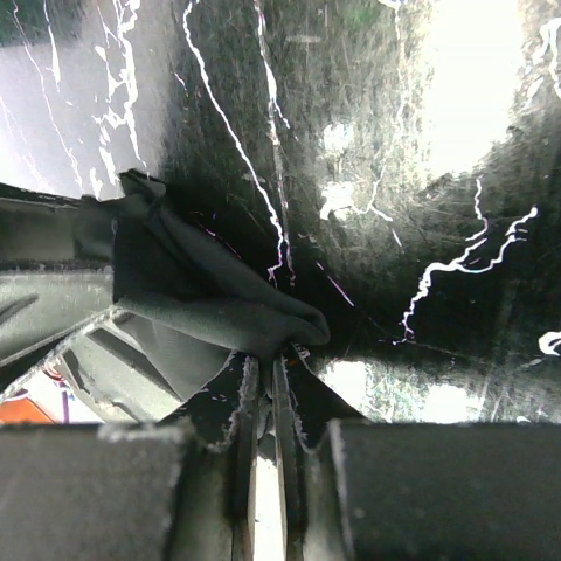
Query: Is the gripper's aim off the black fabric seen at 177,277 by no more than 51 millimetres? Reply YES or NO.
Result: YES
